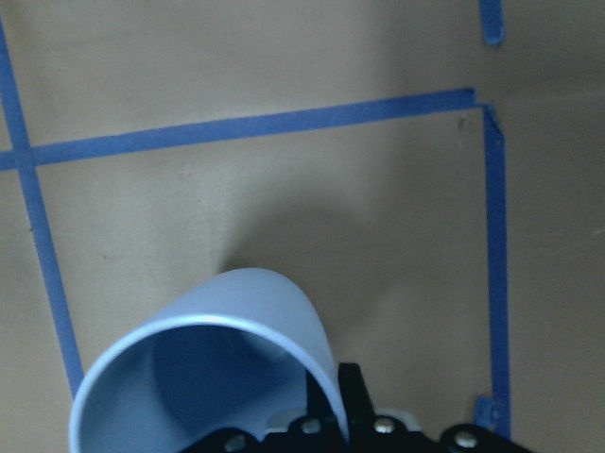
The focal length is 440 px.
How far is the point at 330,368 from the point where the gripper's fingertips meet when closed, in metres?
0.02

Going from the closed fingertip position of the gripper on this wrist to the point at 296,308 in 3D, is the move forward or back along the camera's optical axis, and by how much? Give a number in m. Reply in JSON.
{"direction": "forward", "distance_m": 0.019}

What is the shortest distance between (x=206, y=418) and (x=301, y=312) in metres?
0.07

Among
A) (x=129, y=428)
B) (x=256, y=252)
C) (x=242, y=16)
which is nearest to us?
(x=129, y=428)

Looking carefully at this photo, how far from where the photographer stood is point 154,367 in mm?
182

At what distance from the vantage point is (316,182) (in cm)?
22.4

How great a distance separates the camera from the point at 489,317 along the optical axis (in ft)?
0.77

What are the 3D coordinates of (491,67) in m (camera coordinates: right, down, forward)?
(0.088, -0.076, 0.209)

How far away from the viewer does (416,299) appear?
23.4cm

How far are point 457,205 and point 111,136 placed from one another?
18.0 cm

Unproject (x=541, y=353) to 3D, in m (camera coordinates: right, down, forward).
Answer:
(0.128, 0.070, 0.238)

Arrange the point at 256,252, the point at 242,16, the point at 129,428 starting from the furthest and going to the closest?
the point at 256,252 → the point at 242,16 → the point at 129,428

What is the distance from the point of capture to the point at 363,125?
0.22 meters

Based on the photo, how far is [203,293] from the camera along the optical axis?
17.1cm

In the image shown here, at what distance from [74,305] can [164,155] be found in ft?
0.33

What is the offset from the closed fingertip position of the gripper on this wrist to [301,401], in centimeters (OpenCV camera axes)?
(-1.4, 2.1, 3.6)

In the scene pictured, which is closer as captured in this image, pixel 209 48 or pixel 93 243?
pixel 209 48

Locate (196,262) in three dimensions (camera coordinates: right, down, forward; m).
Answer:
(-0.059, 0.020, 0.235)

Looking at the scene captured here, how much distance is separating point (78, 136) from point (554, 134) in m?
0.24

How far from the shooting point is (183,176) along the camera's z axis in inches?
8.88

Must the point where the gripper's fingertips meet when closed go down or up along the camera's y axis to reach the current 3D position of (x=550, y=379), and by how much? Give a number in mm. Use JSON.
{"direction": "down", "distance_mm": 27}

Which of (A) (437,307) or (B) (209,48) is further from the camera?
(A) (437,307)

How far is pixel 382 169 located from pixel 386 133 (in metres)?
0.02

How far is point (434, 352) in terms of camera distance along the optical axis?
9.45 inches

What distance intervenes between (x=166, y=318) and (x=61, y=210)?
13.3 cm

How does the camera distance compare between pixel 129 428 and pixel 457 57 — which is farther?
pixel 457 57

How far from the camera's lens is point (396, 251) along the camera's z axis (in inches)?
9.03
